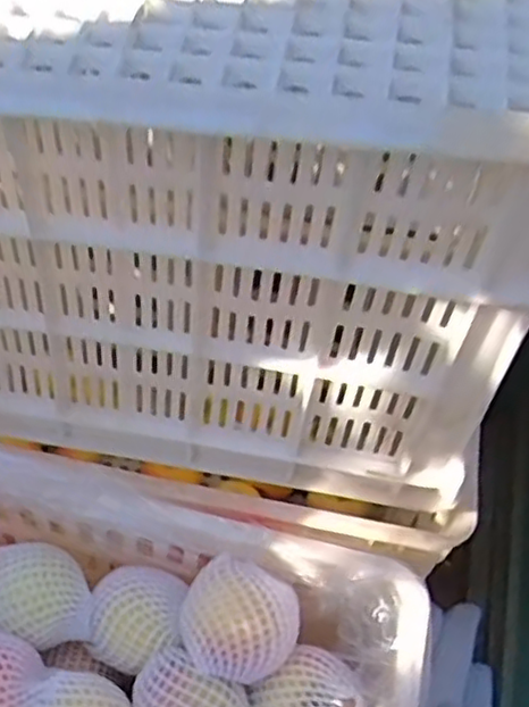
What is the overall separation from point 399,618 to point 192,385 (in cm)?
22.4

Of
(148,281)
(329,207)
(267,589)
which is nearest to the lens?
(329,207)

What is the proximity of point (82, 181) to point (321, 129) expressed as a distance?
0.459ft

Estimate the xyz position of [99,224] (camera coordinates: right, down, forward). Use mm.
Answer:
(-103, -75, 466)

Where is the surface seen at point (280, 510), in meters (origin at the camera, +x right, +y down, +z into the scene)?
(0.012, 0.126, 0.579)

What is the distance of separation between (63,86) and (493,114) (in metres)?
0.210

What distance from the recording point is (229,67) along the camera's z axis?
421 mm

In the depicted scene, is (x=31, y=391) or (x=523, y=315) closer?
(x=523, y=315)

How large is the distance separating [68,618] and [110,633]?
0.122 feet

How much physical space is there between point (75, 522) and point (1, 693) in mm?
153

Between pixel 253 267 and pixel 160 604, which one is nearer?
pixel 253 267

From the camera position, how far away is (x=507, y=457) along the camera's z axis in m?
0.928

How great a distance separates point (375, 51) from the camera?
17.09 inches

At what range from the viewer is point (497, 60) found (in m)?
0.435

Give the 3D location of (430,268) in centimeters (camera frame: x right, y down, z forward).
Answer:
(8.6, -4.0, 45.1)

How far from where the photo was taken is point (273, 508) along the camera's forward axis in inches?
22.77

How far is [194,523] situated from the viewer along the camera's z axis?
22.01 inches

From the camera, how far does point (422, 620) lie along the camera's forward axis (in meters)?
0.526

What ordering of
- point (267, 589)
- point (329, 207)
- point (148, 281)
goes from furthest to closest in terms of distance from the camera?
1. point (267, 589)
2. point (148, 281)
3. point (329, 207)

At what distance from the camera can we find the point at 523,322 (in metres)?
0.470

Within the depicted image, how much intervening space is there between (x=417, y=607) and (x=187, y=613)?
17.0cm

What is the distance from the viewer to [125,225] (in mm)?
465
